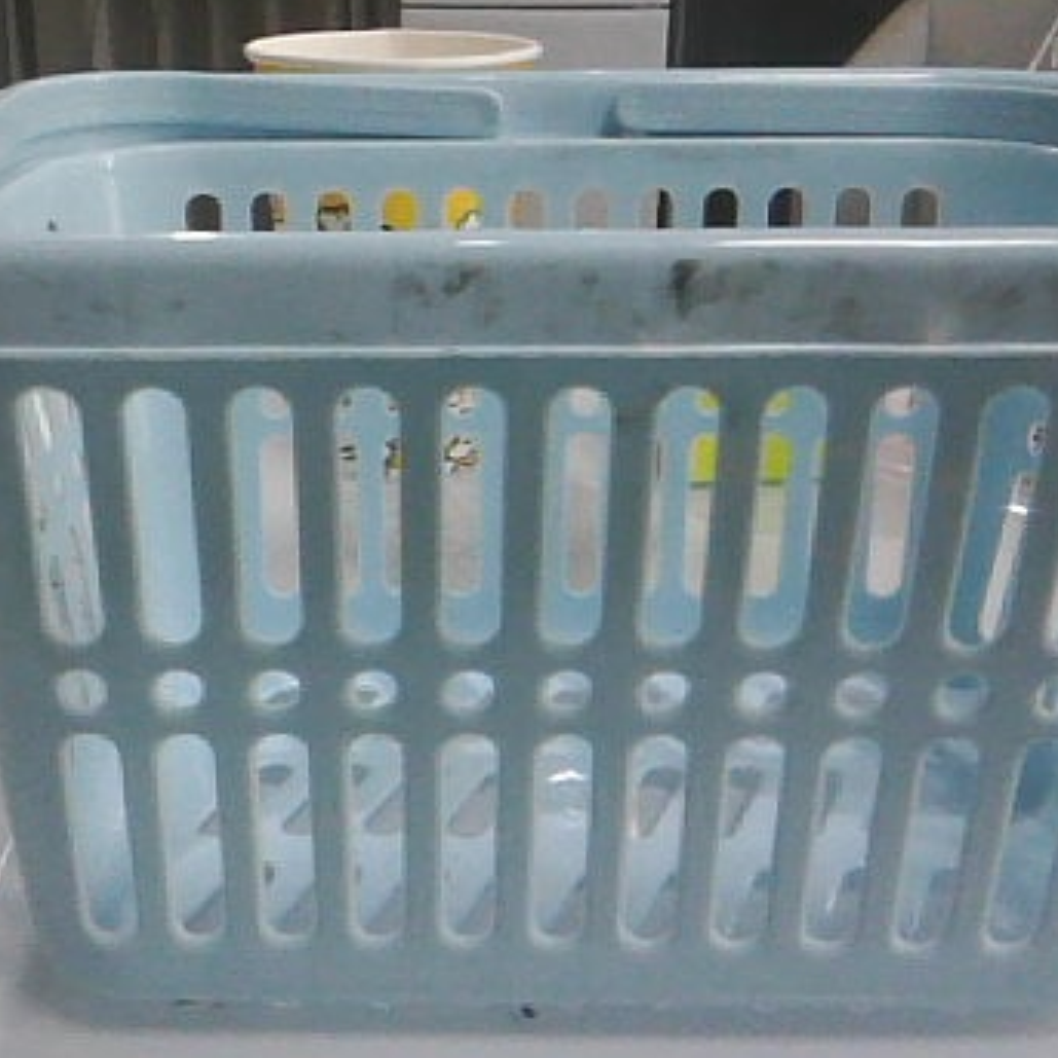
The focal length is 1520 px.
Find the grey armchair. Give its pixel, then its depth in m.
(1004, 10), 1.636 m
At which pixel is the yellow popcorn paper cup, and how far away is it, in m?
(387, 50), 0.680 m
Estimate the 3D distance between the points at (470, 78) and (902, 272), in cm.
23.6
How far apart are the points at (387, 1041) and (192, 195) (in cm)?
24.8
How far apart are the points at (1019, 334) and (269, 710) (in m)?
0.15
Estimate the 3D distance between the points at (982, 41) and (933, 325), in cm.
157.5
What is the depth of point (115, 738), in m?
0.30
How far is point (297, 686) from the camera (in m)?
0.30
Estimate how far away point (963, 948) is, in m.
0.33
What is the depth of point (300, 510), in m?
0.28
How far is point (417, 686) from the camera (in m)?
0.30
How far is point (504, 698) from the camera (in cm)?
29.7
